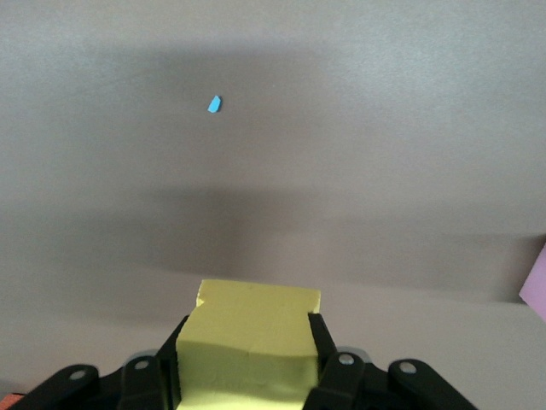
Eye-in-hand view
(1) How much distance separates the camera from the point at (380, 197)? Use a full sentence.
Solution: From the lens, the point at (380, 197) is about 26.1 cm away.
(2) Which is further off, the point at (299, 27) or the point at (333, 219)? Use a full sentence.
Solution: Comparing the point at (299, 27) with the point at (333, 219), the object at greater depth is the point at (333, 219).
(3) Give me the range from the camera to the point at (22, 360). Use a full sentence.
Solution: From the viewpoint of this photo, the point at (22, 360) is 36.3 cm away.
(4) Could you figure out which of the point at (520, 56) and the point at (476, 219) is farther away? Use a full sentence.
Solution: Given the point at (520, 56) and the point at (476, 219), the farther one from the lens is the point at (476, 219).
